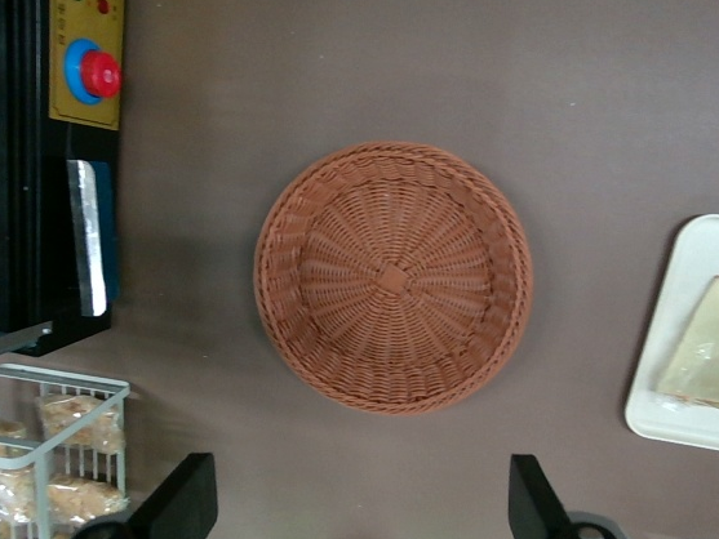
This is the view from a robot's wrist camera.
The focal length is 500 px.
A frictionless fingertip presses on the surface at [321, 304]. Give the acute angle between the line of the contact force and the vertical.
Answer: 2°
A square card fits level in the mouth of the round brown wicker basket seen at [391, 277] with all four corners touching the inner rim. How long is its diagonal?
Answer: 27.4 cm
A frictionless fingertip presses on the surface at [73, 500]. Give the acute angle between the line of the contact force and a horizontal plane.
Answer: 87°
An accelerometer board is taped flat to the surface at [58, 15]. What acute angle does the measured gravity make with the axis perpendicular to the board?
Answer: 90°
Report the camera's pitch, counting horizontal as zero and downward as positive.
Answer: 75°
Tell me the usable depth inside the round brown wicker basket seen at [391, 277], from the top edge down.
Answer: 4.5 cm
